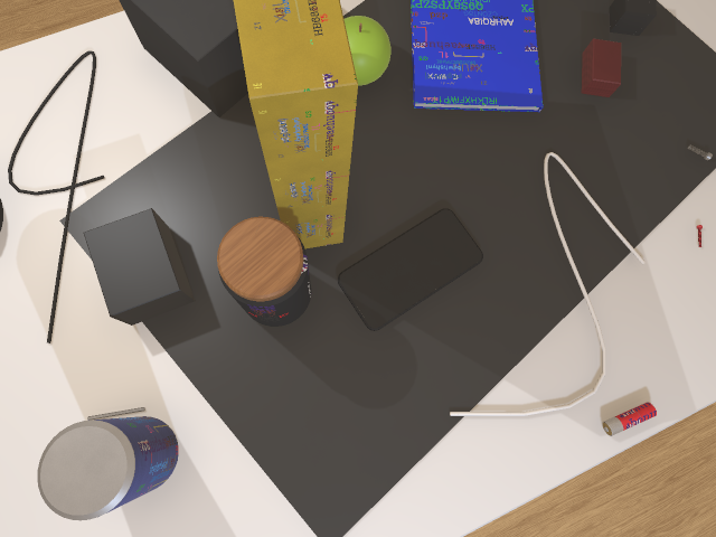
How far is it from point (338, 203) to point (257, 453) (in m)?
0.24

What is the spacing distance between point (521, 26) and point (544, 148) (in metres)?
0.15

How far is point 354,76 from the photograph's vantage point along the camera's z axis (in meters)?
0.27

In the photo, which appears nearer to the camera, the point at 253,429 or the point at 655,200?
the point at 253,429

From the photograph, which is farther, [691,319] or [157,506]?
[691,319]

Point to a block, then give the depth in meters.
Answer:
[601, 67], 0.580 meters

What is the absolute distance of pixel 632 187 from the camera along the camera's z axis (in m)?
0.58

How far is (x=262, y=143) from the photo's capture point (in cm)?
31.4

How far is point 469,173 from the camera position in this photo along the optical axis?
0.57 meters

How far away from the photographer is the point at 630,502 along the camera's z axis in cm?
116.8

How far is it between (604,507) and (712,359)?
30.70 inches

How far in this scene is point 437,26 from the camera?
1.972ft

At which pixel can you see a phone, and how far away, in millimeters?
(410, 269), 532 millimeters

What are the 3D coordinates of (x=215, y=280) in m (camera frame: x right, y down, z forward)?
(-0.141, 0.012, 0.527)

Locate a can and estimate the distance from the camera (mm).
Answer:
(105, 464), 370 mm

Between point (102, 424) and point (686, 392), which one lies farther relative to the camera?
point (686, 392)

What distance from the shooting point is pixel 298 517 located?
0.48 meters

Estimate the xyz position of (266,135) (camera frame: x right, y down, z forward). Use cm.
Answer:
(-5.2, -7.6, 30.7)

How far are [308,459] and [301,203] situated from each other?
23.9 cm

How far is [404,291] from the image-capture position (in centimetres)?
52.7
